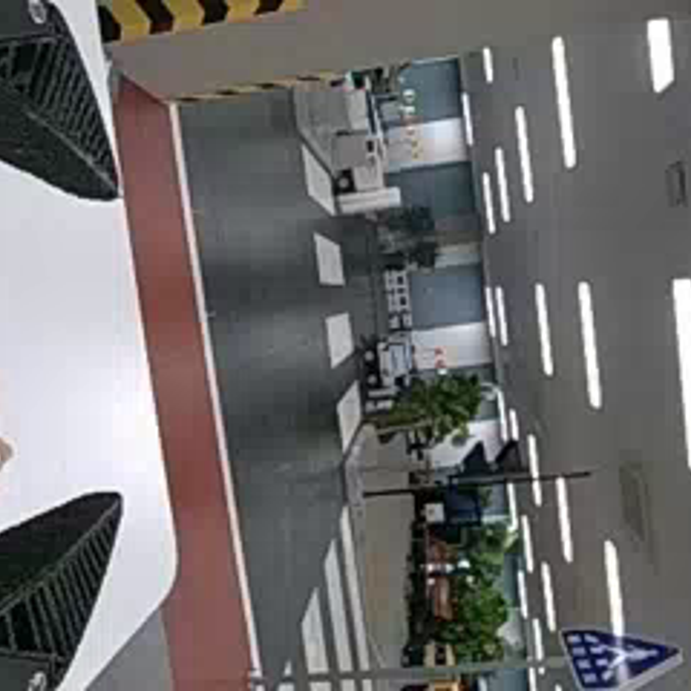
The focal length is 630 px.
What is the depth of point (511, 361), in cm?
867.4
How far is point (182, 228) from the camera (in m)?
3.145
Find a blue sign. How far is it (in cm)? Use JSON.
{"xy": [626, 655], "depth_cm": 278.8}
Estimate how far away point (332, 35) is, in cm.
237.4
